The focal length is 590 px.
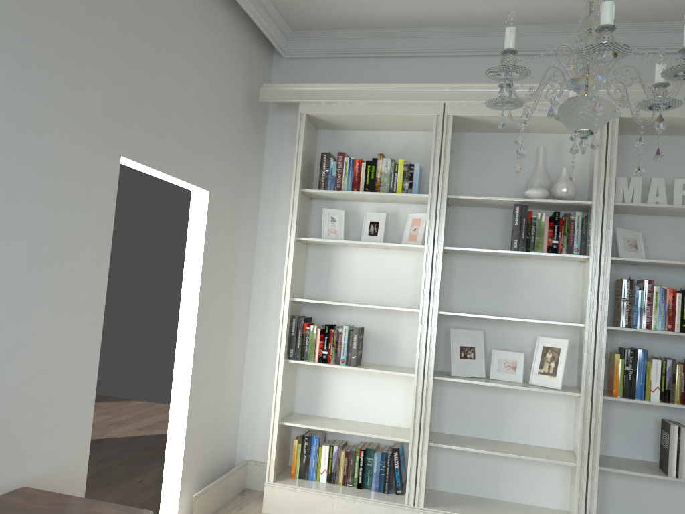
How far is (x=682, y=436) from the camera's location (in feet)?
11.0

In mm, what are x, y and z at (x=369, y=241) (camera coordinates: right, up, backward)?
(185, 108, -4060)

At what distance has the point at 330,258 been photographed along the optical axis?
4253mm

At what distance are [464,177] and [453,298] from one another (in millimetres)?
834

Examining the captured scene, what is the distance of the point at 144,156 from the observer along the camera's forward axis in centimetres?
293

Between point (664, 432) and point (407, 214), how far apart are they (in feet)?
6.76

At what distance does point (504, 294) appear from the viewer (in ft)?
13.0

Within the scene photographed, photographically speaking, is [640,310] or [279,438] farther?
[279,438]

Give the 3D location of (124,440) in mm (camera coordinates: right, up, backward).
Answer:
(-1913, -1613, -5211)

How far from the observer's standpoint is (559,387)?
356 centimetres

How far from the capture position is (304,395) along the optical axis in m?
4.22

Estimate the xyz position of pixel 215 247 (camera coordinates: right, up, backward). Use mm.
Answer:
(-801, 57, -3749)

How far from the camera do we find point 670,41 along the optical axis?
3796 mm

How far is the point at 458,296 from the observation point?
402 centimetres

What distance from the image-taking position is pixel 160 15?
298 centimetres

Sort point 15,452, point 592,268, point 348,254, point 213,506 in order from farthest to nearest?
point 348,254 → point 213,506 → point 592,268 → point 15,452

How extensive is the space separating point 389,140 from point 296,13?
107 centimetres

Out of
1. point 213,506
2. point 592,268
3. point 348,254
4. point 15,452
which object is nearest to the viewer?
point 15,452

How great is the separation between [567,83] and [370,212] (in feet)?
8.05

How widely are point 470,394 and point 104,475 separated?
2672 mm

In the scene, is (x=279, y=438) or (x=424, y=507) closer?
(x=424, y=507)

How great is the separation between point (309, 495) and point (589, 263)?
7.35ft
